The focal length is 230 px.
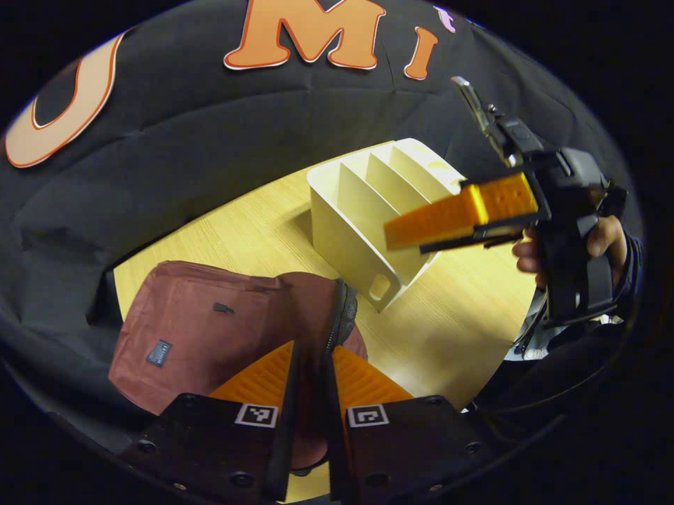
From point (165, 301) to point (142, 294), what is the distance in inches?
1.97

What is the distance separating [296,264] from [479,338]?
1.483ft

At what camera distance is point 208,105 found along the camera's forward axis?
0.26 meters

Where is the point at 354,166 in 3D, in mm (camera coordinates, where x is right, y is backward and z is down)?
(39, -423, -196)

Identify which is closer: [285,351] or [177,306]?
[285,351]

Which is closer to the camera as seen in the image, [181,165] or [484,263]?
[181,165]

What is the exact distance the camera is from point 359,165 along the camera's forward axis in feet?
1.41

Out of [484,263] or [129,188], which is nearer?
[129,188]

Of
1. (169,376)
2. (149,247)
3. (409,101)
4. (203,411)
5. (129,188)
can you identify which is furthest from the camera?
(409,101)

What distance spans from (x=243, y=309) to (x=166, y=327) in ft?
0.43

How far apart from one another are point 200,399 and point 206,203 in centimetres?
54.2

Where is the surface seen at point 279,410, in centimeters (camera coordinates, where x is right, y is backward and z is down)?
(-1.9, -6.4, 6.9)

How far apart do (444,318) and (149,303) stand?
553mm

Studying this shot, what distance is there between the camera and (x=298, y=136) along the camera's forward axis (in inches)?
19.35

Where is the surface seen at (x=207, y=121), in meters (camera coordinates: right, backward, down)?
(-0.219, -0.286, -0.271)

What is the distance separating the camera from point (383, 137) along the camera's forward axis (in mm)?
760

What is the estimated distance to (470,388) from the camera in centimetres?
32.1

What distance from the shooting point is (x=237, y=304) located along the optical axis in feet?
0.99

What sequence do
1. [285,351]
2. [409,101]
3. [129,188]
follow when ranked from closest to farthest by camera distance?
[285,351] < [129,188] < [409,101]

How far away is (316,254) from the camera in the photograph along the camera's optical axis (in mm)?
482

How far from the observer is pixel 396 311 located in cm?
41.5

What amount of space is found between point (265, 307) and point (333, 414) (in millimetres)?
269

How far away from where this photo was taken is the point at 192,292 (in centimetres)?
29.3
